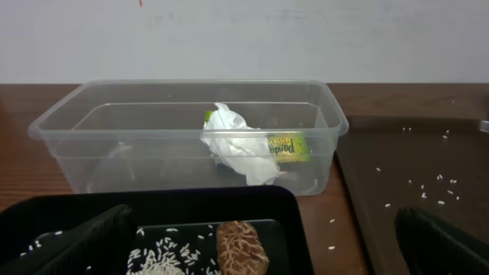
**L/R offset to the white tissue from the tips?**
0.5 inches to the left

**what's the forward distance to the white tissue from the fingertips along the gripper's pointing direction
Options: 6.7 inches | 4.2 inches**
6.7 inches

